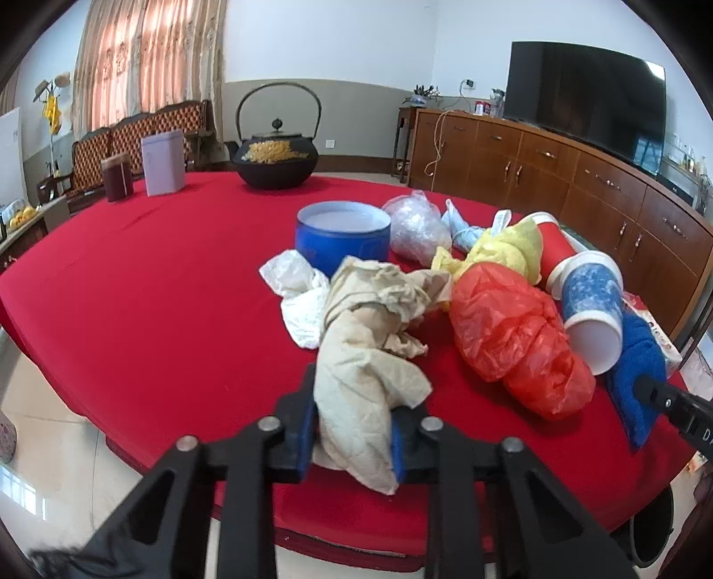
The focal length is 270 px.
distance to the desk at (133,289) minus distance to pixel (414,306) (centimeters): 6.8
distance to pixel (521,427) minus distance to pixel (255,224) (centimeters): -17.8
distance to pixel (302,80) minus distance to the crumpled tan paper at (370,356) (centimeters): 175.0
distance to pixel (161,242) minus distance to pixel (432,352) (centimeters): 9.0
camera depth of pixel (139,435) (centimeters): 9.6
